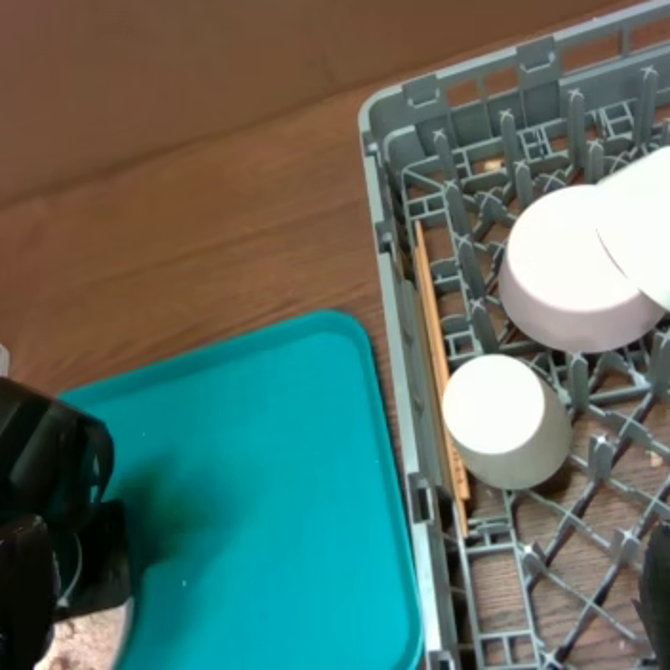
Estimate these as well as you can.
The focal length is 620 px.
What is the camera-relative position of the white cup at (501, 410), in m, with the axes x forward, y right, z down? (0.338, 0.085, 0.047)
